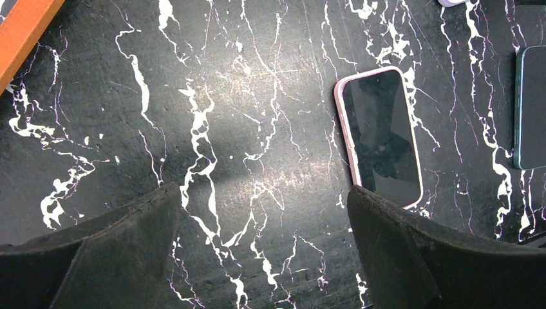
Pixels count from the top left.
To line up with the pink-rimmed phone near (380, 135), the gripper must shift right.
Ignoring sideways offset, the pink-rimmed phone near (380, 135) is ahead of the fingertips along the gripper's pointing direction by 4.5 in.
